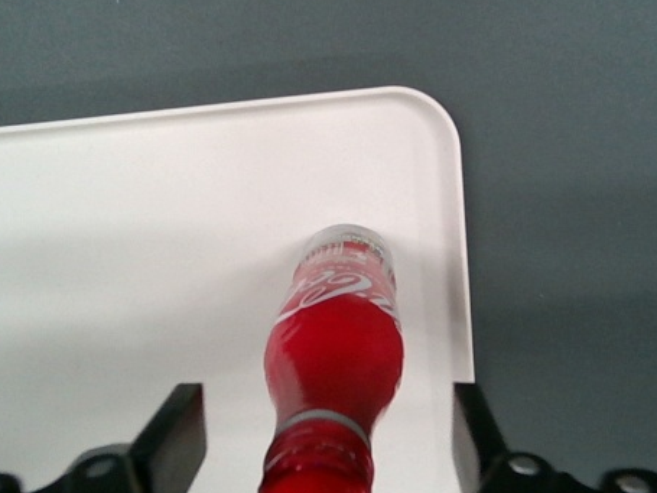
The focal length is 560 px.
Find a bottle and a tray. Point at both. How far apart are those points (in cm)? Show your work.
Bottle: pixel (335, 349), depth ≈ 16.7 cm
Tray: pixel (84, 266), depth ≈ 30.5 cm
Offset across the image ≈ 14.4 cm
Depth offset = 30.5 - 16.7 = 13.8 cm
Distance = √(offset across the image² + depth offset²) = √(14.4² + 13.8²) = 19.9 cm
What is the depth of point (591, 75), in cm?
28.7
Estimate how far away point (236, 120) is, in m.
0.29
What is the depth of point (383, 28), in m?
0.28
